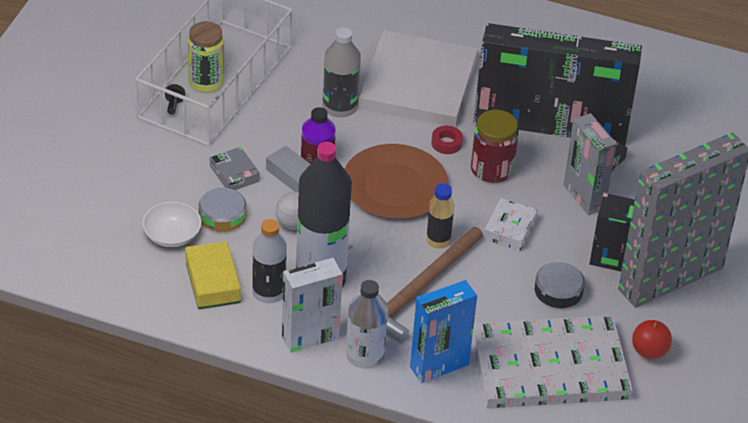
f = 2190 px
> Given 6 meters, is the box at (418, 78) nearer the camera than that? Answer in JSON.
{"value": true}
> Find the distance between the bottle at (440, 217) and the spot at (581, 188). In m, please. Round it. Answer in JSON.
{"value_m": 0.3}
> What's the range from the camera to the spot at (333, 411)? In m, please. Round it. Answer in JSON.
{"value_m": 4.8}
